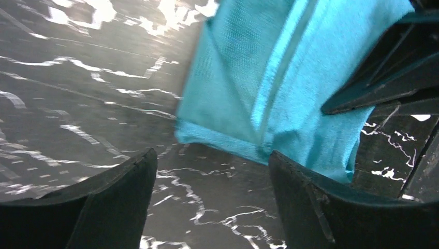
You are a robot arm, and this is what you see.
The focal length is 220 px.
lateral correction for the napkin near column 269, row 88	Right by 0.05 metres.
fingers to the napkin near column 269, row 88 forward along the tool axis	0.06 metres.
